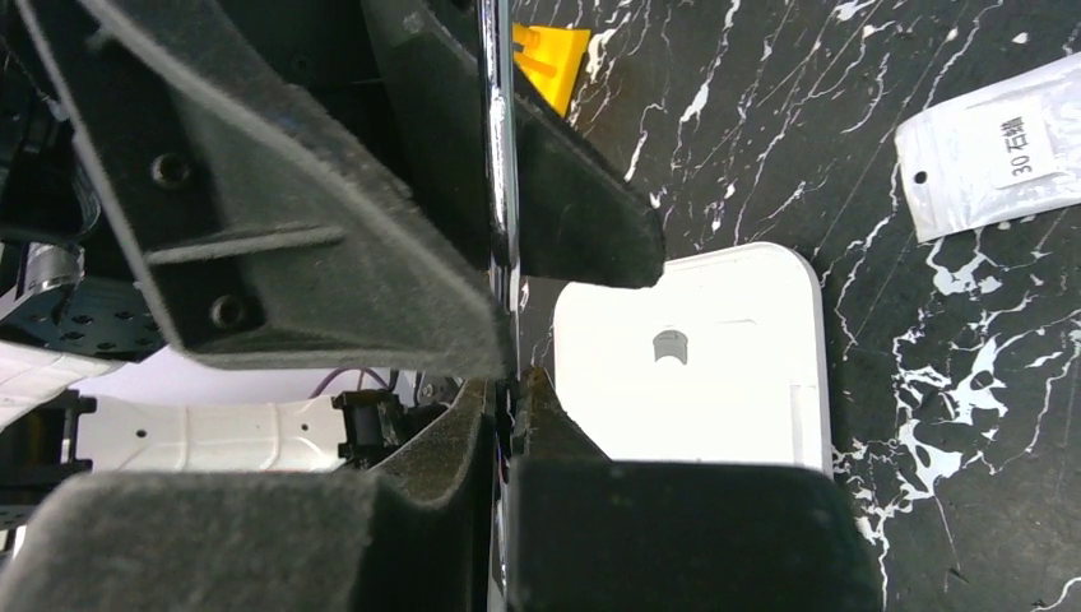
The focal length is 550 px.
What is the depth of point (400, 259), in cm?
8.3
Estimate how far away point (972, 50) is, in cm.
24.3
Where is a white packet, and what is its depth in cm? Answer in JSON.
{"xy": [988, 147], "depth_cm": 23.2}
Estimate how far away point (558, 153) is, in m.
0.110
